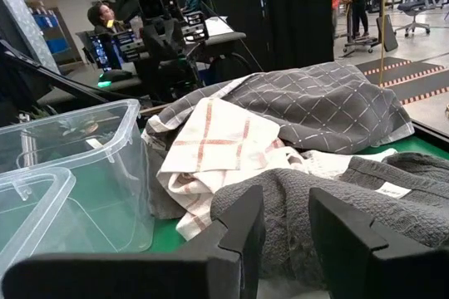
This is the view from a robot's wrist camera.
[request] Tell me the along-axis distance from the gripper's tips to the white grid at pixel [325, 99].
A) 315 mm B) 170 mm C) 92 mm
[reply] A
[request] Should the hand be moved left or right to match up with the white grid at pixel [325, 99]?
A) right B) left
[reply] A
